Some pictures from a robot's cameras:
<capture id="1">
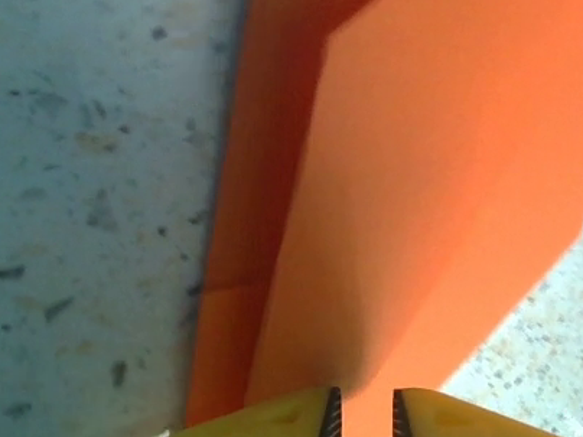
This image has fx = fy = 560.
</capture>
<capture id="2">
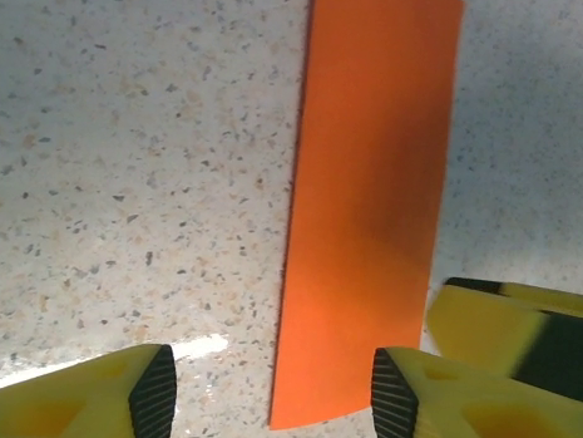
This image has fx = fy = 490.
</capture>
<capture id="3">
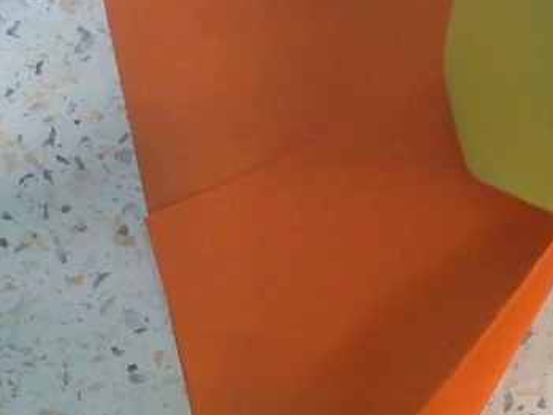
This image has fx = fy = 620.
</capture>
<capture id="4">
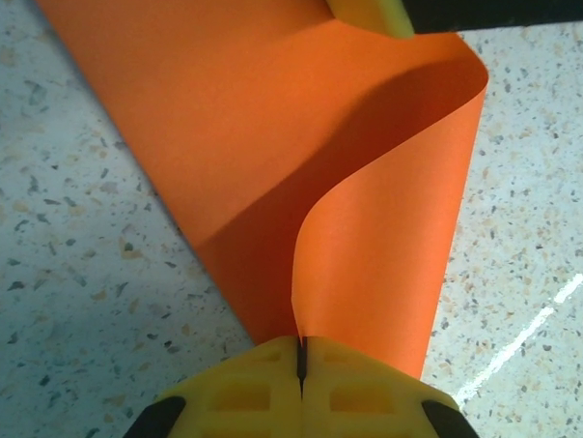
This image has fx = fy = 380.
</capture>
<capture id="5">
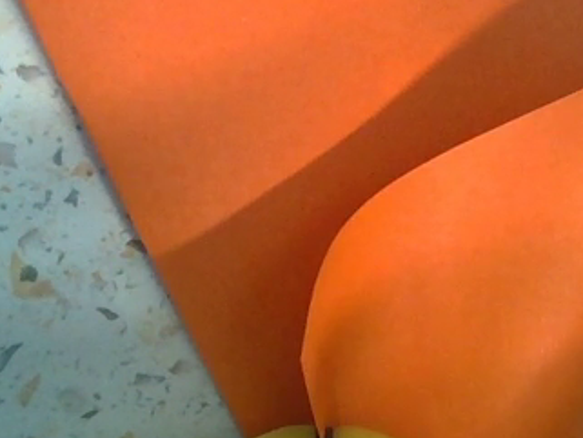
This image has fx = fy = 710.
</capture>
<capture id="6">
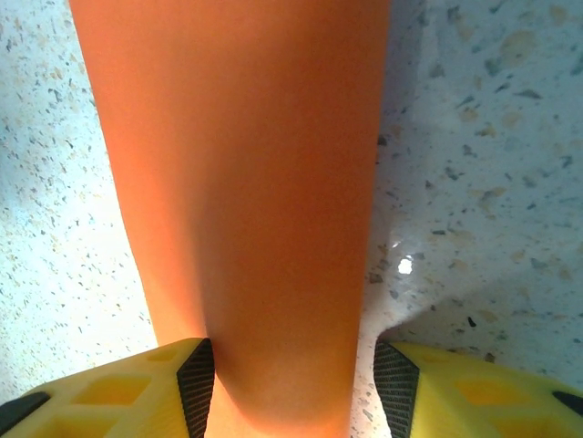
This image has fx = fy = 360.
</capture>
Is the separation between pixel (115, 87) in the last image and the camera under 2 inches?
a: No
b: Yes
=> a
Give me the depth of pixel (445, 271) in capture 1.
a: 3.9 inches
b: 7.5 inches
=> a
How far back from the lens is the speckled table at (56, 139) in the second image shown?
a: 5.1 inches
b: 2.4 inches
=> a
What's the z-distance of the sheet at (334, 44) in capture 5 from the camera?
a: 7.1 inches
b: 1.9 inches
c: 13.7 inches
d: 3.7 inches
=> d
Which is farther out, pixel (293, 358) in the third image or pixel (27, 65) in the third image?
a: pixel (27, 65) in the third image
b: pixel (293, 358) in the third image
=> a
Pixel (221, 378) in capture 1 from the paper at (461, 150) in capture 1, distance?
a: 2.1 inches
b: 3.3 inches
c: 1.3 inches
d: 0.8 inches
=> a
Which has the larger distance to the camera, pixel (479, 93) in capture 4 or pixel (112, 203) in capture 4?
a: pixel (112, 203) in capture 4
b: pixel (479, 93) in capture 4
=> b
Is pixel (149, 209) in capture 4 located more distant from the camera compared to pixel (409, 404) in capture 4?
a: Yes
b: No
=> a
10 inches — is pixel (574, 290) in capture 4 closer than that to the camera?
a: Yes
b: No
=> a
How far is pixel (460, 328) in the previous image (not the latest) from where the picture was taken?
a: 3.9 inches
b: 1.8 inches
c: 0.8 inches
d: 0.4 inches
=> a
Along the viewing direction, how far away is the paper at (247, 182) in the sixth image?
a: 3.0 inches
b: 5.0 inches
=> a
